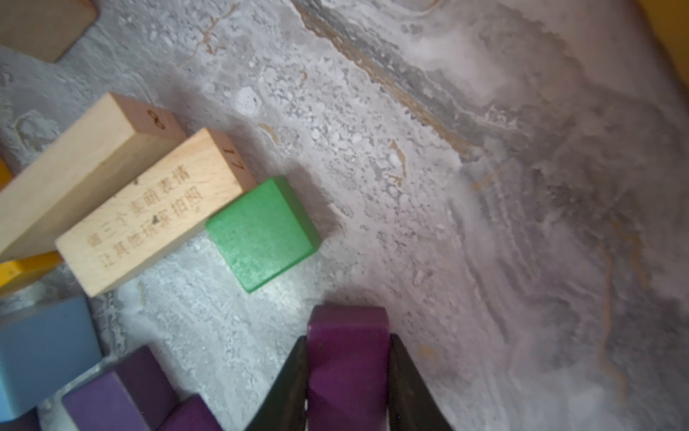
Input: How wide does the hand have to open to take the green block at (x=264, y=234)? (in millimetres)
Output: approx. 33 mm
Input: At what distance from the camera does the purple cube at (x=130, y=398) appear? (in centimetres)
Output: approx. 9.7 cm
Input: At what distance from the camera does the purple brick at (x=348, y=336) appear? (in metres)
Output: approx. 0.085 m
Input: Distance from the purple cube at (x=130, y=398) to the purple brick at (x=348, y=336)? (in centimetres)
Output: approx. 9.3 cm
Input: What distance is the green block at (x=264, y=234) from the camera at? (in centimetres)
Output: approx. 8.5 cm
